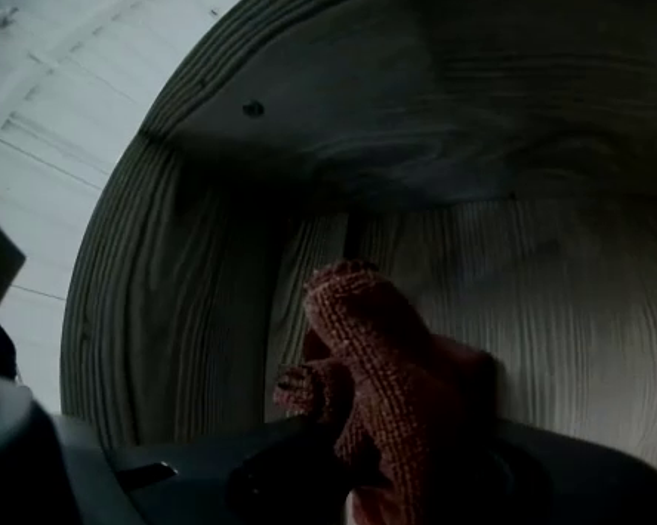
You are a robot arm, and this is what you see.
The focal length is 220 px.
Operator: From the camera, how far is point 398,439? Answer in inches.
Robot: 2.3
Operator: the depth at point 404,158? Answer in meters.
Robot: 0.111
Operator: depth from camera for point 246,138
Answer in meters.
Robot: 0.114
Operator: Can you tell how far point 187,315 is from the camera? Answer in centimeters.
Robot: 11.7
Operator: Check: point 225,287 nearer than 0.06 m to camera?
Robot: Nope
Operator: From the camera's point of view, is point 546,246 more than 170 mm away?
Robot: Nope
